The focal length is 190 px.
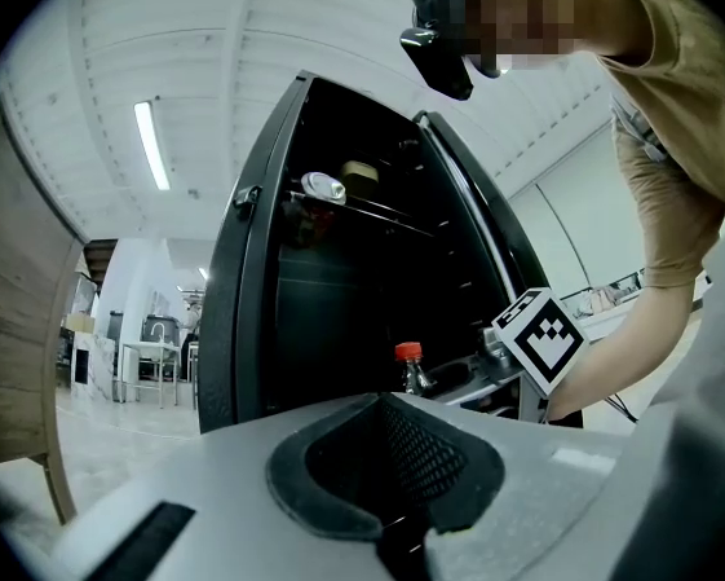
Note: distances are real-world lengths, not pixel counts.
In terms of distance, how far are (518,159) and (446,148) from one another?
359.0cm

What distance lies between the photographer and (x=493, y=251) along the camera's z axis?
0.292 m

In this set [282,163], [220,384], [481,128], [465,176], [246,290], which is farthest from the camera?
[481,128]

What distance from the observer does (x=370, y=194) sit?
0.553 meters

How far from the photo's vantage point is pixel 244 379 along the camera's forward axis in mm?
97

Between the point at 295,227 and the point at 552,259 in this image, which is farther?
the point at 552,259

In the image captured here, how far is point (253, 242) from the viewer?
0.130 metres

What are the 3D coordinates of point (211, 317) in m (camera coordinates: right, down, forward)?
(-0.091, 0.016, 0.103)

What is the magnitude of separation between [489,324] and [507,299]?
0.050 metres

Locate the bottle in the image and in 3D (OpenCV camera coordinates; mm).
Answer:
(412, 368), at (53, 83, 196)

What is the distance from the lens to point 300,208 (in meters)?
0.237

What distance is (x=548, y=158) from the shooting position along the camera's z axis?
1.973 m

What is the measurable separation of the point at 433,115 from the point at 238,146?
8.844 feet

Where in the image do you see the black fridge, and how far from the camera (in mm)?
[330, 299], 452 mm

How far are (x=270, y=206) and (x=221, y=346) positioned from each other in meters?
0.109

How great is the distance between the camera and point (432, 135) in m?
0.454

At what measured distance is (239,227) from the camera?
0.429ft

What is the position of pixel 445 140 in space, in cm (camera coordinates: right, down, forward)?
(20.6, -39.5, 41.2)

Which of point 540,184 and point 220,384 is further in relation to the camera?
point 540,184
